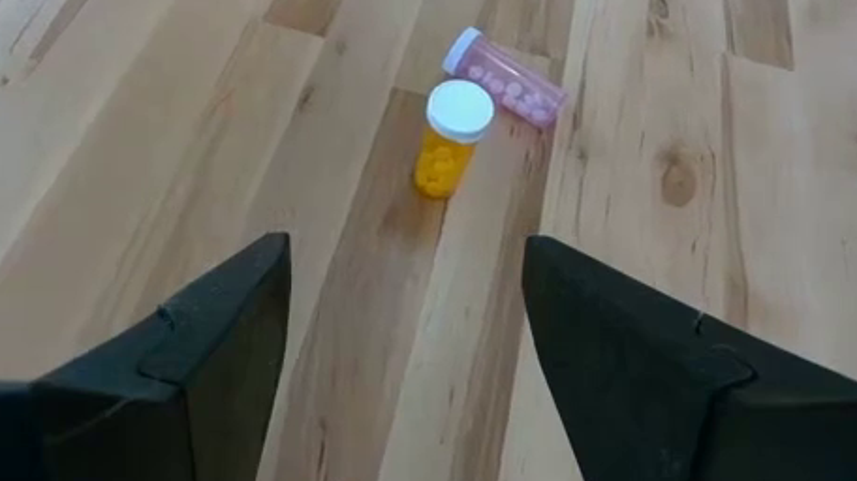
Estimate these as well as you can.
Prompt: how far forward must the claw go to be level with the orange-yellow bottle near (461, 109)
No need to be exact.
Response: ~0.14 m

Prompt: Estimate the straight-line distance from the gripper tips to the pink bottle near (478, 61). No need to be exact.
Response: ~0.23 m

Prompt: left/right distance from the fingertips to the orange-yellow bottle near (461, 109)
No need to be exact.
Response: Right 0.03 m

